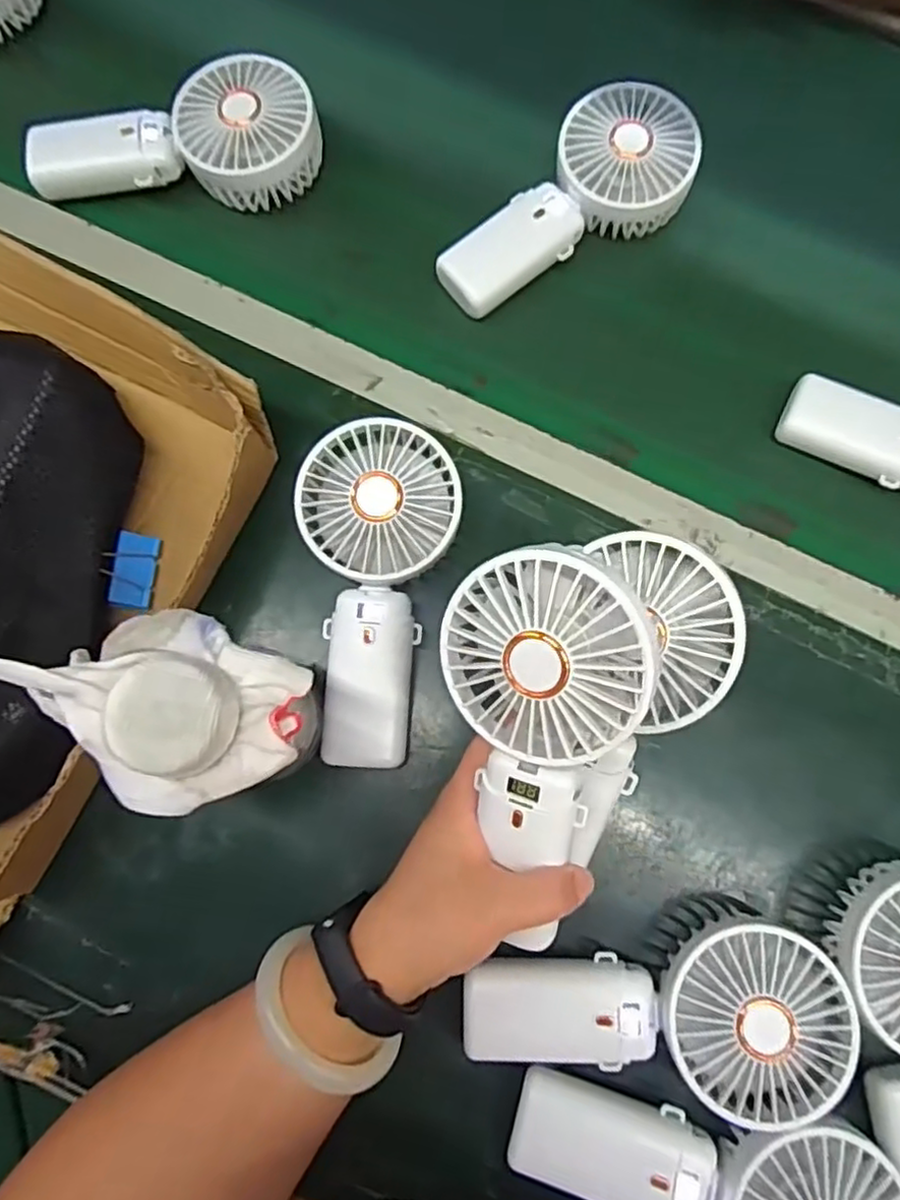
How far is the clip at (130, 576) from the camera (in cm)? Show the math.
Opposite edges: (140, 534), (125, 610)
True span: about 4.4 cm
Apparent span = sqrt((140 - 125)^2 + (610 - 534)^2) = 77 px
Focal length: about 700 px
Depth = focal length * true span / apparent span = 700 * 4.4 / 77 = 40.0 cm
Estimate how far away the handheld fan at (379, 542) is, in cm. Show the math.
Opposite edges: (376, 417), (376, 769)
True span: about 19.3 cm
Apparent span = 769 - 417 = 352 px
Depth = focal length * true span / apparent span = 700 * 19.3 / 352 = 38.4 cm
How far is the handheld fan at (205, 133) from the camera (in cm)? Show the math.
Opposite edges: (25, 133), (322, 131)
True span: about 19.6 cm
Apparent span = sqrt((322 - 25)^2 + (133 - 131)^2) = 297 px
Depth = focal length * true span / apparent span = 700 * 19.6 / 297 = 46.2 cm
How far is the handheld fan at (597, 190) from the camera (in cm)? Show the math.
Opposite edges: (675, 94), (475, 320)
True span: about 19.5 cm
Apparent span = sqrt((675 - 475)^2 + (320 - 94)^2) = 302 px
Depth = focal length * true span / apparent span = 700 * 19.5 / 302 = 45.2 cm
